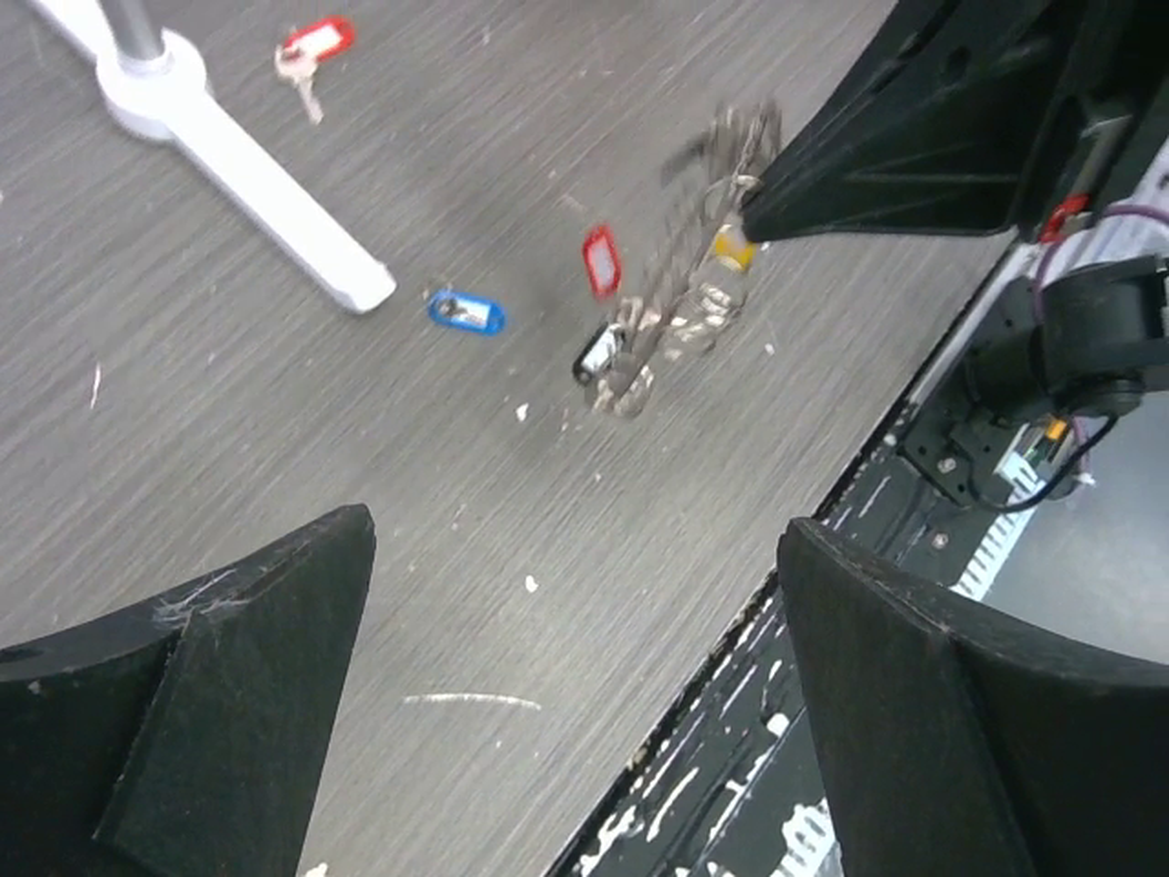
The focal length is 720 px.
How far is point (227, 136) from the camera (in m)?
0.42
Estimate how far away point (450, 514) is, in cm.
42.9
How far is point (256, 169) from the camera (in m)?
0.42
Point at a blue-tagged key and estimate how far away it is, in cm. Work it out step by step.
Location: (452, 309)
Endpoints: (430, 302), (504, 323)
Apparent span = √((504 - 430)² + (323 - 302)²) = 77 px
True span ≈ 4.8 cm
Distance from the camera = focal length × true span / apparent span = 720 × 4.8 / 77 = 44.9 cm
